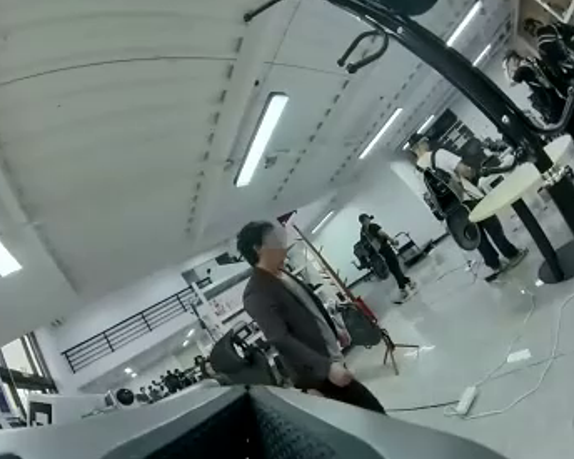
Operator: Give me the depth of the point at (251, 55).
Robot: 1.89 m
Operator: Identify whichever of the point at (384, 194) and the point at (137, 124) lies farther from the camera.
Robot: the point at (384, 194)
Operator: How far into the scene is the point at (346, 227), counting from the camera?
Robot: 4.95 m
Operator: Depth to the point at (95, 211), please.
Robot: 2.11 m
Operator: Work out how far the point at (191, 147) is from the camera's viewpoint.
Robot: 2.45 m
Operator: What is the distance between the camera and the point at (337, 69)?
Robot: 2.91 m
